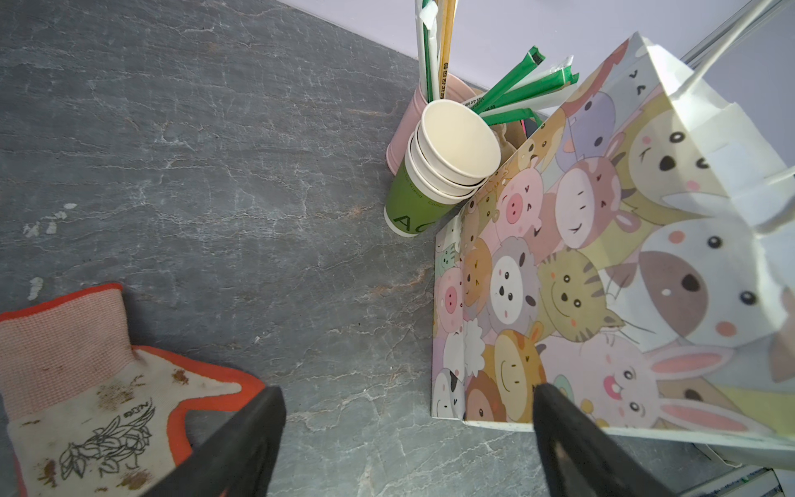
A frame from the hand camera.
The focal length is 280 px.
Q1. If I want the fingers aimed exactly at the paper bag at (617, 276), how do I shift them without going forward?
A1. 114 mm to the right and 7 mm up in the gripper's own frame.

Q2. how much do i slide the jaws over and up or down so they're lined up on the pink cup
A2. Shift it 79 mm to the right and 90 mm up.

